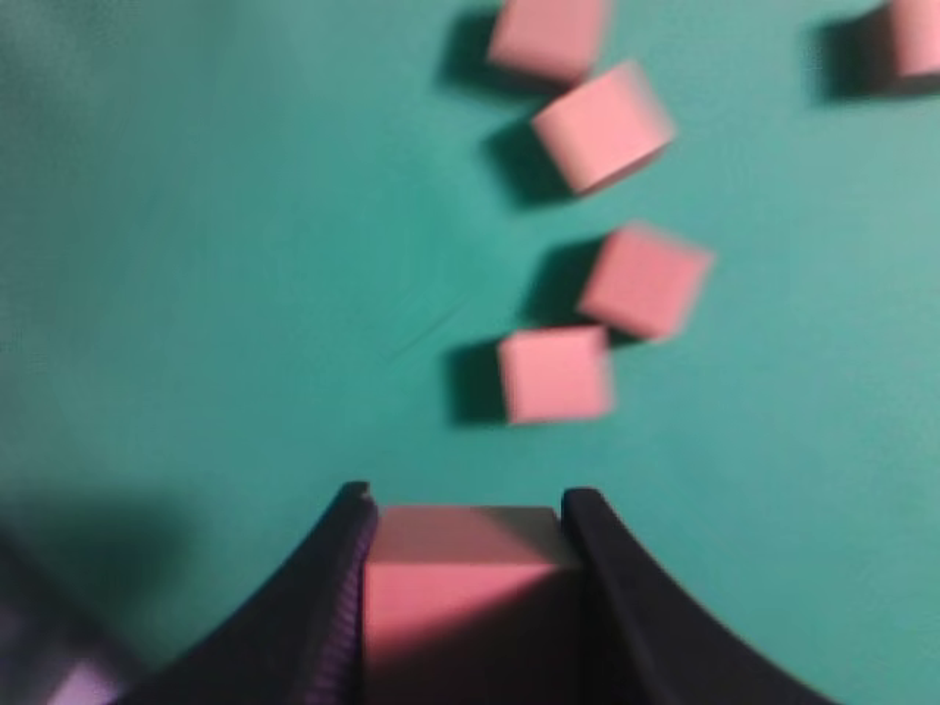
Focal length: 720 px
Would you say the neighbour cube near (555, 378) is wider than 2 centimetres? yes
